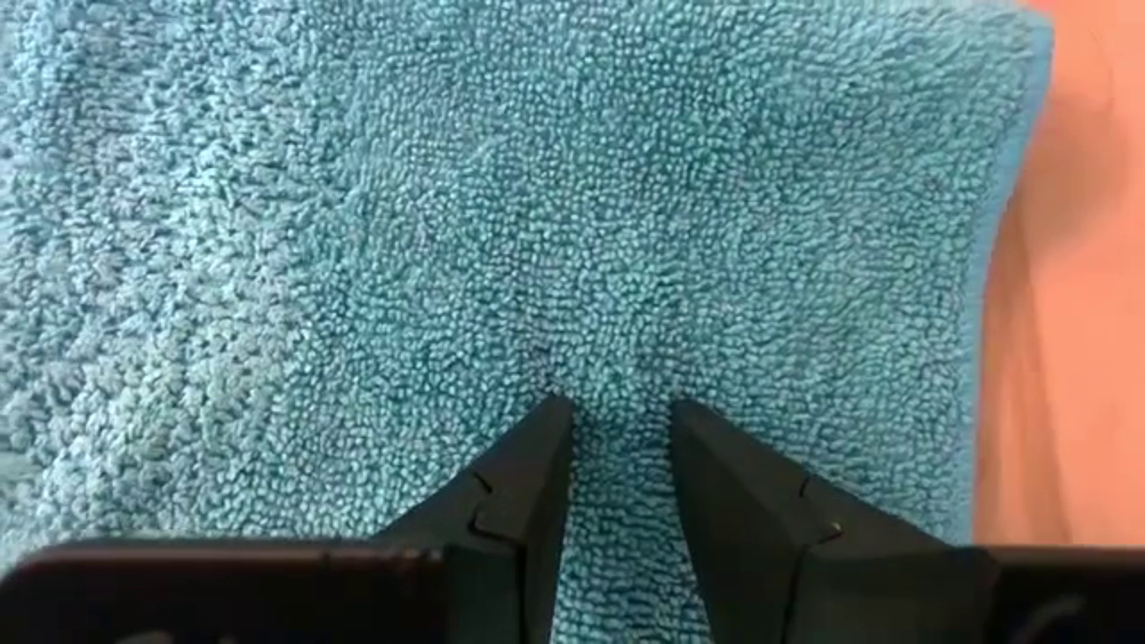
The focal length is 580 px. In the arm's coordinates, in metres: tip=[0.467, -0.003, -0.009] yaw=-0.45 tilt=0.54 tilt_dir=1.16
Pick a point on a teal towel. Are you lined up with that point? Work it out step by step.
Teal towel: pixel (383, 215)
Going straight down, the gripper lands at: (630, 428)
Gap right in the image ≈ -0.046 m
Gap up in the image ≈ 0.039 m
Image right, in the arm's axes = (cos(yaw), sin(yaw)) = (cos(-0.45), sin(-0.45)) = (0.900, -0.435)
Image up, in the arm's axes = (-sin(yaw), cos(yaw)) = (0.435, 0.900)
Move = gap right × image right + gap up × image up = -0.046 × (0.900, -0.435) + 0.039 × (0.435, 0.900) = (-0.024, 0.055) m
Goal = tip + move = (0.467, -0.003) + (-0.024, 0.055) = (0.443, 0.052) m
Length of the move = √((-0.024)² + 0.055²) = 0.060 m
Lined up (within 0.02 m)? 0.060 ≥ 0.02, so no
